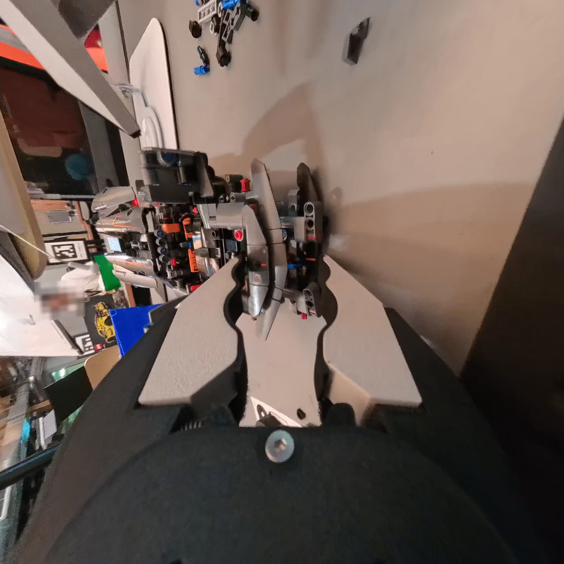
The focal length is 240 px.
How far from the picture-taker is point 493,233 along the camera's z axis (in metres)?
0.09

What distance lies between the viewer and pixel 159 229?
0.22 metres

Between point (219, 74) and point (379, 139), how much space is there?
16.4 centimetres

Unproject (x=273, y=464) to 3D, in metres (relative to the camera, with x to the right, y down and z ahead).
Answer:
(-0.002, 0.036, 0.047)

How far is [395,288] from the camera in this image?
0.396 ft

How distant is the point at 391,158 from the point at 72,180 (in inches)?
55.79

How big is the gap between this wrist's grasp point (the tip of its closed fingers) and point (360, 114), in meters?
0.08

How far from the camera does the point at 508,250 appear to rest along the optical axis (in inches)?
3.37

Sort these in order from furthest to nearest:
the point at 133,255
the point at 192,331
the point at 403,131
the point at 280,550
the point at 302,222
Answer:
1. the point at 133,255
2. the point at 302,222
3. the point at 403,131
4. the point at 192,331
5. the point at 280,550

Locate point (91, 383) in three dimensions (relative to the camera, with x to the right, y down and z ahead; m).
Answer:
(-1.368, 0.727, 1.699)

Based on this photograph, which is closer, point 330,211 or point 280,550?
point 280,550

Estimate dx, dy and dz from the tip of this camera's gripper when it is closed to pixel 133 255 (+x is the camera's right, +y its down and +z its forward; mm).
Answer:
(-158, -13, 100)

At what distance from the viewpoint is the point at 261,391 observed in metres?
0.26

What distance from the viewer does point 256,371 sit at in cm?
26.2

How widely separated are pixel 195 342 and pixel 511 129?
12.6 centimetres

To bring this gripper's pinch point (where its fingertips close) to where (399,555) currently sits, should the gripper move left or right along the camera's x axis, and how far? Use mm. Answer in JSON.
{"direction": "right", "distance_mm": 18}

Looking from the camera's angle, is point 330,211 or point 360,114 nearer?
point 360,114

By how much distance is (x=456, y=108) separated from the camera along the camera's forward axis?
8.8 centimetres

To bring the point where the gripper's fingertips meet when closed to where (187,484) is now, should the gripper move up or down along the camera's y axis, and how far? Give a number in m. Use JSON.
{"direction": "down", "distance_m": 0.053}

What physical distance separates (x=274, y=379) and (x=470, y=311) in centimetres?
18.3

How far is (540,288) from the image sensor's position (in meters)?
0.07

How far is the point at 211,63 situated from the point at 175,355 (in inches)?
9.66

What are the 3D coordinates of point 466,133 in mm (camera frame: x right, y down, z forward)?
(68, -55, 87)

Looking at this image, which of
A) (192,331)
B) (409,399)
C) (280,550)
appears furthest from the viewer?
(192,331)

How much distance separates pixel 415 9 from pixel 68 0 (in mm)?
141

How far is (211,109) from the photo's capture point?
215 millimetres
